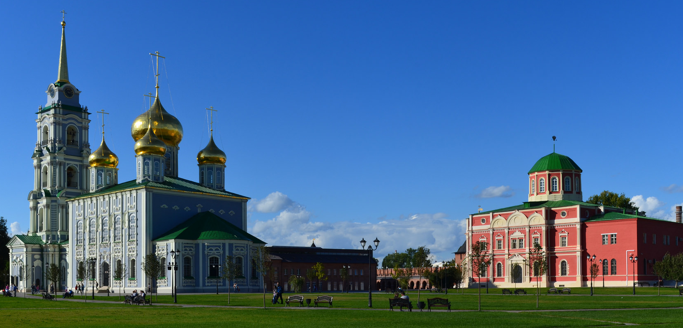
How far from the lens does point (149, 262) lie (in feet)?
222

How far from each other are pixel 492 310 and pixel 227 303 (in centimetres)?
1714

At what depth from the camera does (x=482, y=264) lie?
69068 millimetres

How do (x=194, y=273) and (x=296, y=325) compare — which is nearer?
(x=296, y=325)

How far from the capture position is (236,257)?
232ft

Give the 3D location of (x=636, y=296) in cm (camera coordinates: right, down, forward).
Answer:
(1920, 863, 5039)

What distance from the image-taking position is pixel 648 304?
3757 cm

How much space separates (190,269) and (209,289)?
8.45ft

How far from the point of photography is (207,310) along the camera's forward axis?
35.7 m

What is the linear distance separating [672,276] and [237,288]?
39.0 metres

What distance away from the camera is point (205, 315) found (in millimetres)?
31521

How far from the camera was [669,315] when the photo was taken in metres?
28.8

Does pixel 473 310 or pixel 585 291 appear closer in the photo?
pixel 473 310

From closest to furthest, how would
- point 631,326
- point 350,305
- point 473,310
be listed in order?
point 631,326 < point 473,310 < point 350,305

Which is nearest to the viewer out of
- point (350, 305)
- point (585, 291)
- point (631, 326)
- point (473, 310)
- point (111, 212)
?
point (631, 326)

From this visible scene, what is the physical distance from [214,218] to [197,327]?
5054 cm

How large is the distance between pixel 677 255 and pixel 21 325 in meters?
64.2

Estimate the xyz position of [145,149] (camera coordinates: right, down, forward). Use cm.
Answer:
(-1997, -144, 7829)

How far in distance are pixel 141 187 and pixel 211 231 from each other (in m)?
9.10

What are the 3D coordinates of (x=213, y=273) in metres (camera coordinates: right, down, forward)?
(-11.73, 10.04, 70.34)

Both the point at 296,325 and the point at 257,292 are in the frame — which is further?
the point at 257,292

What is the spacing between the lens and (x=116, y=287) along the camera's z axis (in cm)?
7553

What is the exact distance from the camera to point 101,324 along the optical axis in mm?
25797
